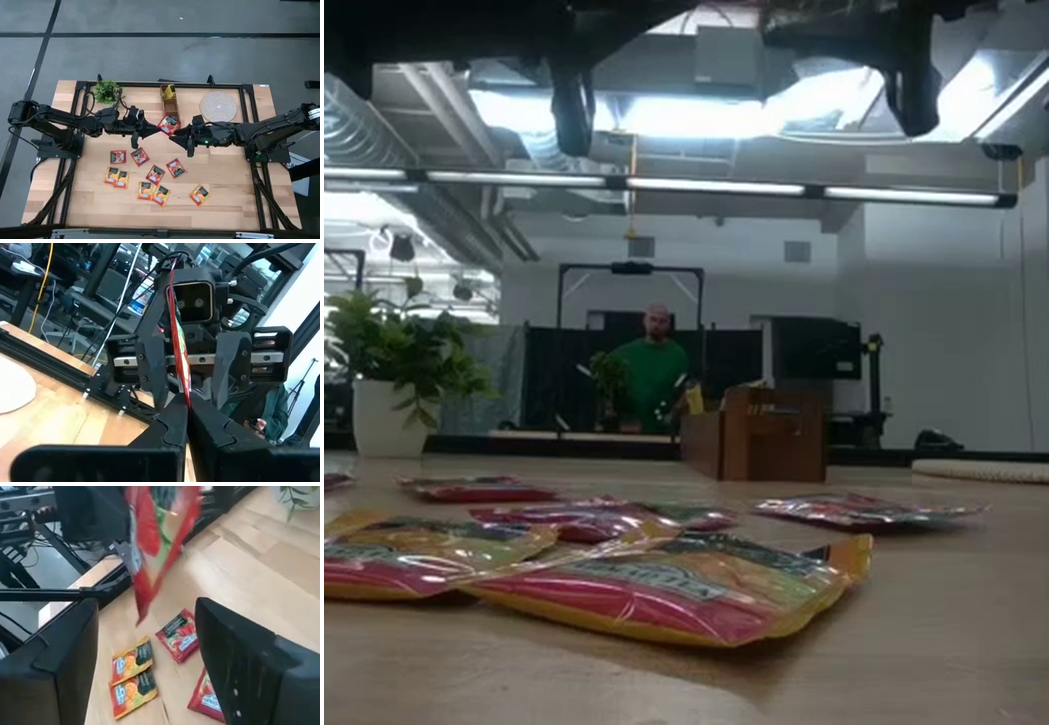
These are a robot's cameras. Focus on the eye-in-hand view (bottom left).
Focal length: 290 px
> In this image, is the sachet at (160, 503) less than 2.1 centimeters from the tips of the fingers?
No.
